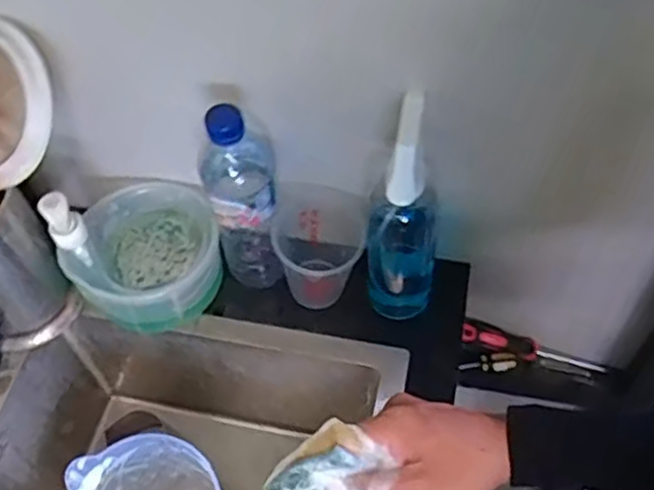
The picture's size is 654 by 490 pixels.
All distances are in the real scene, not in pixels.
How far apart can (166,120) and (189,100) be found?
0.037m

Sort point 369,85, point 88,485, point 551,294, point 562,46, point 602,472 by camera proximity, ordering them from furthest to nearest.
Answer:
point 551,294 > point 88,485 > point 369,85 > point 602,472 > point 562,46

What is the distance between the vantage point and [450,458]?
18.20 inches

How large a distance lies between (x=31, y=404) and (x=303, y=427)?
0.302 metres

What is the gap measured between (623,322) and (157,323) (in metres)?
0.513

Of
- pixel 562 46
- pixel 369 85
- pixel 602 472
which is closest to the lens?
pixel 562 46

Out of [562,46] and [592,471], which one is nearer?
[562,46]

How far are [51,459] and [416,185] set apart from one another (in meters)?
0.528

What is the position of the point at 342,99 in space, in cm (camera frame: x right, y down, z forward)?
(1.3, -12.1, 58.1)

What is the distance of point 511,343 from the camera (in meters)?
0.832

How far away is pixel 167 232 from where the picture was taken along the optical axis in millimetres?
720

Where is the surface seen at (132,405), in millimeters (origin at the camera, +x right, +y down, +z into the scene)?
(-243, 201, 872)

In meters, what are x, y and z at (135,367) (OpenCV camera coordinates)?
(-0.223, 0.143, 0.813)

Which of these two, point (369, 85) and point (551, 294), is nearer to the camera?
point (369, 85)

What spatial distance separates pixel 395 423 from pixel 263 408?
377 millimetres

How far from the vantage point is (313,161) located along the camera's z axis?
2.165 ft

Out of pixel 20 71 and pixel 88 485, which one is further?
pixel 88 485

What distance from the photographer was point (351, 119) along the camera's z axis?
0.598m

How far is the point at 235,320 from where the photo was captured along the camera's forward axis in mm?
704

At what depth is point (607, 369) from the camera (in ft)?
2.791

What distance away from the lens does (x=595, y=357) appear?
0.852 m

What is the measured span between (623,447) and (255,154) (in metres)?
0.381

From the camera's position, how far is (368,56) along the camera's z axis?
526 mm
